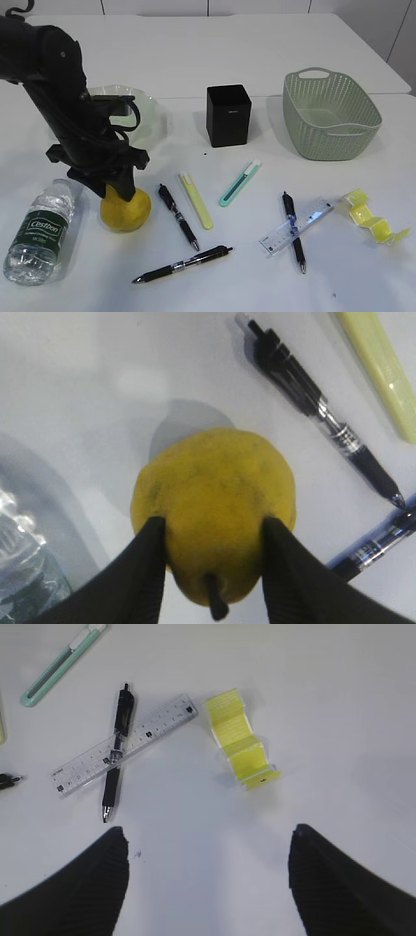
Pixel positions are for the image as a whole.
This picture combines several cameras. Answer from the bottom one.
find the forward offset of the yellow waste paper seen at column 241, row 744 from the fingertips along the gripper's axis
[a] 9 cm [b] 20 cm [c] 5 cm [d] 2 cm
Answer: [b] 20 cm
What is the distance that the fingertips are from the pen seen at column 116, row 754?
[a] 13 cm [b] 23 cm [c] 7 cm [d] 4 cm
Answer: [b] 23 cm
how much sideways and how much vertical for the gripper to target the mint knife seen at column 58, row 666
[a] left by 16 cm, then down by 3 cm [b] right by 16 cm, then up by 3 cm [c] left by 16 cm, then up by 3 cm [d] right by 16 cm, then down by 3 cm
Answer: [c] left by 16 cm, then up by 3 cm
How far do I shift left or right to line up with the yellow waste paper seen at column 241, row 744?
[a] right by 4 cm [b] left by 4 cm
Answer: [a] right by 4 cm
Where does the ruler seen at column 150, row 732 sit laterally compared with the fingertips?
[a] right by 5 cm [b] left by 5 cm
Answer: [b] left by 5 cm
